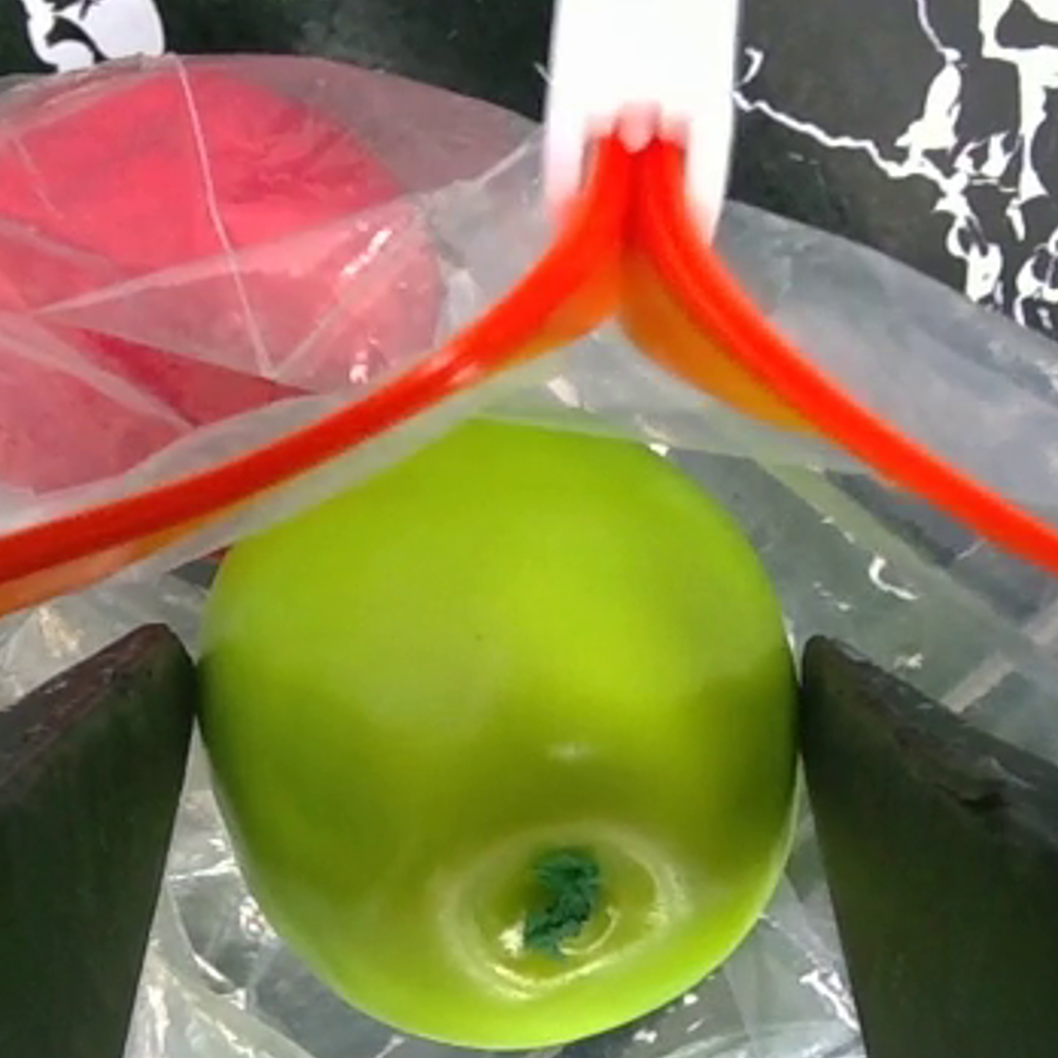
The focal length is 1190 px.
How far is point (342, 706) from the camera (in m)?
0.128
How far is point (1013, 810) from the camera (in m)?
0.085
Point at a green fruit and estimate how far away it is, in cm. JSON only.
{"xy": [503, 679], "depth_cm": 12.5}
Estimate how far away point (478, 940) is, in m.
0.131
